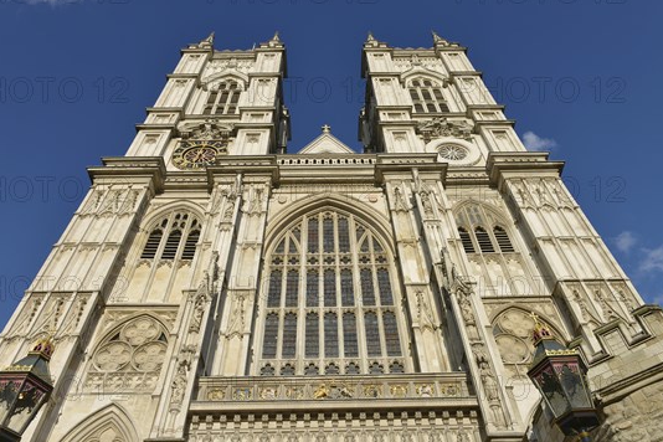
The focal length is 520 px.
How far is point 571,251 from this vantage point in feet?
58.7

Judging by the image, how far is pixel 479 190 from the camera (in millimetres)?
22099

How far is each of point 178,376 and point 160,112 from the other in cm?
1761

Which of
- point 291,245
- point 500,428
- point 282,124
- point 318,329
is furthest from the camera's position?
point 282,124

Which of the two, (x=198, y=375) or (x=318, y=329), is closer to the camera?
(x=198, y=375)

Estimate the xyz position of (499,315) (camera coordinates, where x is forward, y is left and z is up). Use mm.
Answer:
(16699, -5392, -3043)

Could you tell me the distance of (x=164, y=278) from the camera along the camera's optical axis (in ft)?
59.6

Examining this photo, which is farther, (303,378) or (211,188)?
(211,188)

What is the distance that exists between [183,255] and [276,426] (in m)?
9.11

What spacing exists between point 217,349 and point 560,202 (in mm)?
13965

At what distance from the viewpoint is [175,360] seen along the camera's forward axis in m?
12.9

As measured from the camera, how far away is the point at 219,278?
615 inches

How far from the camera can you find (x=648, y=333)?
840cm

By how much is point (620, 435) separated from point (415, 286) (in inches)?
355

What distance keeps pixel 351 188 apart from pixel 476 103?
34.2 feet

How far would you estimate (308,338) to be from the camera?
16.2 m

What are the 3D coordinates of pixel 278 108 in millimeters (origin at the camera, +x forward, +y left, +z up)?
(33268, 3371, 7179)

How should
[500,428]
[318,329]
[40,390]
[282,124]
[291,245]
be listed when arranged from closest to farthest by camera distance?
1. [40,390]
2. [500,428]
3. [318,329]
4. [291,245]
5. [282,124]

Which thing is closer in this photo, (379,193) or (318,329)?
(318,329)

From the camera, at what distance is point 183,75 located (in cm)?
3075

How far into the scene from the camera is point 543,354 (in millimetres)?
7146

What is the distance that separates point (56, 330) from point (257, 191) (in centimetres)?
896

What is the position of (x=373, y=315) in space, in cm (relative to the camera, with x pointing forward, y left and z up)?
(1687, -135, -308)
